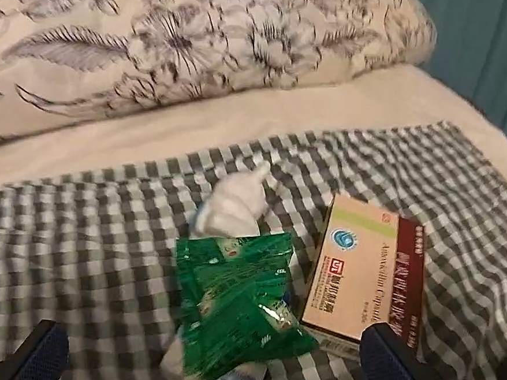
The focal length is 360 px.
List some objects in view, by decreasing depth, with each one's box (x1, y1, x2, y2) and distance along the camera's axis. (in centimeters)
- white plastic bottle: [191, 162, 270, 238], 22.3 cm
- cardboard box: [301, 195, 425, 359], 20.1 cm

